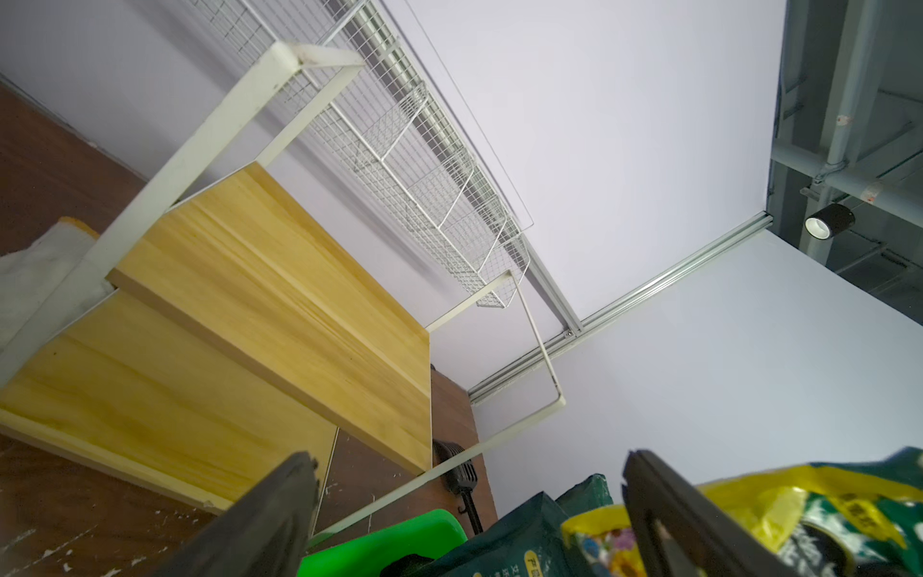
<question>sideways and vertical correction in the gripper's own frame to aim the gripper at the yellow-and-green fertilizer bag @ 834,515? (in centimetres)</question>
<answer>15.5 cm right; 5.4 cm down.</answer>
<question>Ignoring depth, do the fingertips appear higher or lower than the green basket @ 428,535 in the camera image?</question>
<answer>Higher.</answer>
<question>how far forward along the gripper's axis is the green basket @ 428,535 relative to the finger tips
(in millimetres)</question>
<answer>About 187 mm.</answer>
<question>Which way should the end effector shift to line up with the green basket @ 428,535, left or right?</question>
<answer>Left.</answer>
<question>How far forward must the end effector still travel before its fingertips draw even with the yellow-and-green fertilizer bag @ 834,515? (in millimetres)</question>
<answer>About 18 mm.</answer>
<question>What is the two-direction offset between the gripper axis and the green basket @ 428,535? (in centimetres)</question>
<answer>5.1 cm left; 39.8 cm down.</answer>
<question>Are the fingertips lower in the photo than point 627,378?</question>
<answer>Yes.</answer>
